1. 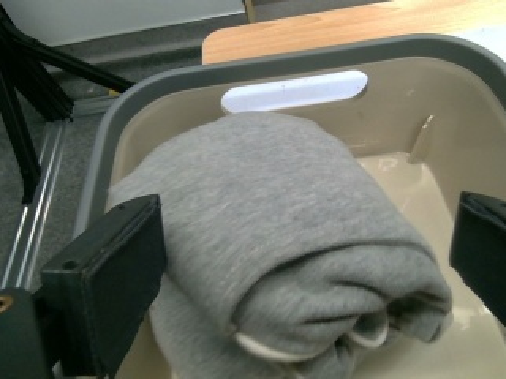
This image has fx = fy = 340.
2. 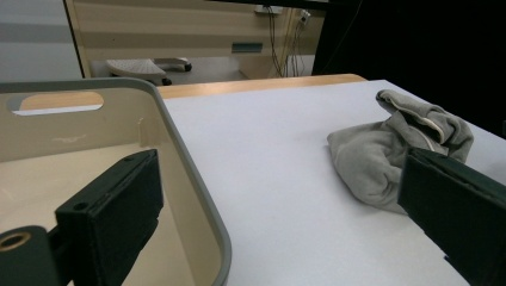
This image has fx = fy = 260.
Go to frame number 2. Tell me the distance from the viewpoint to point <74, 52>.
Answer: 118 centimetres
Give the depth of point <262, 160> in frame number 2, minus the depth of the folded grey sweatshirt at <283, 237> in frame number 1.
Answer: 25 centimetres
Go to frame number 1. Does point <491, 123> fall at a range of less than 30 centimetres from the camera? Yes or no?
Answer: Yes
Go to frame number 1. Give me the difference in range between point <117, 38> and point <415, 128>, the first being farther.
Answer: 119 centimetres
